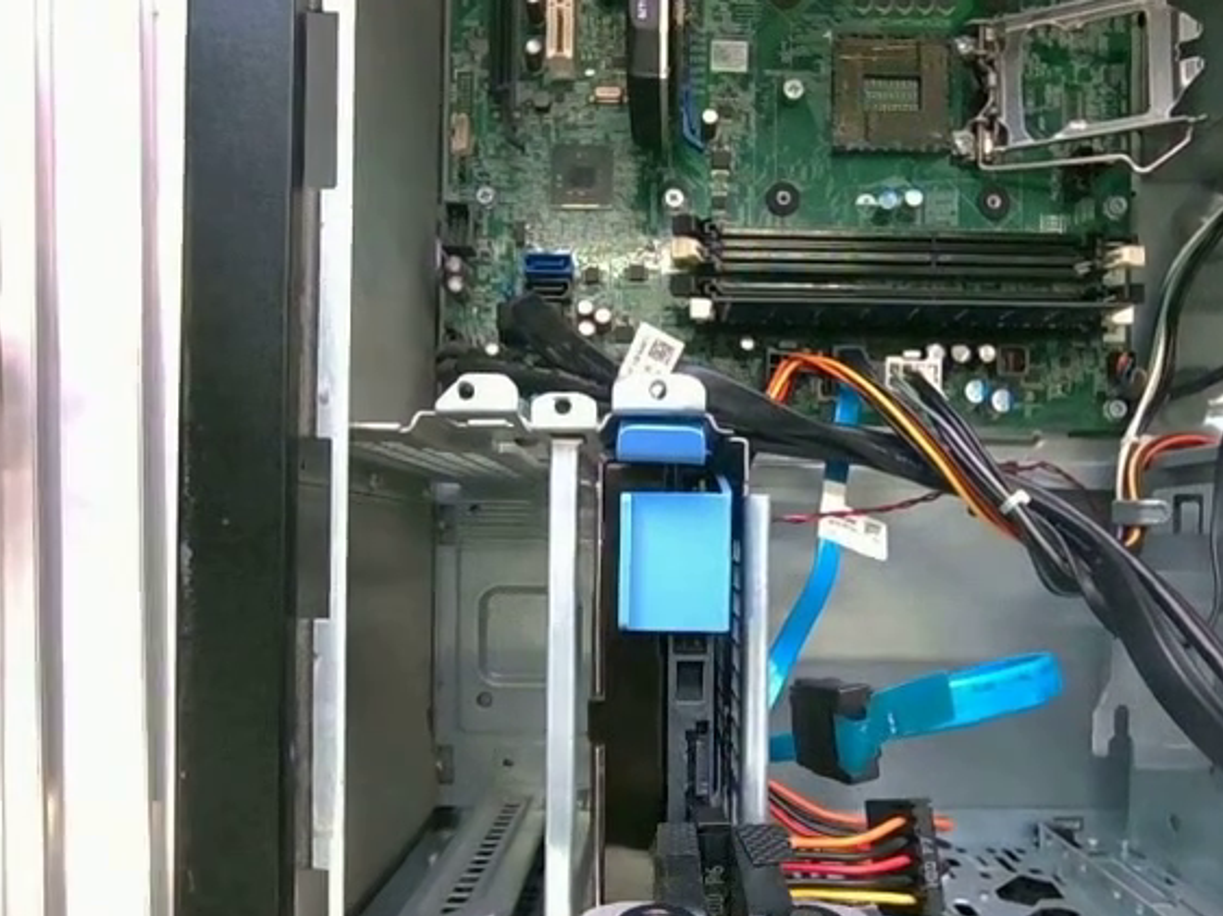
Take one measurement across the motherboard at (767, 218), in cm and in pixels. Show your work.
Real size ~ 24.2 cm
Edge pixels: (442, 218), (1132, 218)
Size in pixels = 1132 - 442 = 690 px
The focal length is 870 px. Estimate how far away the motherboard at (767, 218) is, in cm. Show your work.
Distance from the camera = focal length * real size / size in pixels = 870 * 24.2 / 690 = 30.5 cm
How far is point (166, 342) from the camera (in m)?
0.323
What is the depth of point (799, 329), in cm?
30.0
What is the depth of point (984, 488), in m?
0.247
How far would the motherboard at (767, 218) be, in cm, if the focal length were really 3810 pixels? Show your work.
Distance from the camera = focal length * real size / size in pixels = 3810 * 24.2 / 690 = 133.6 cm
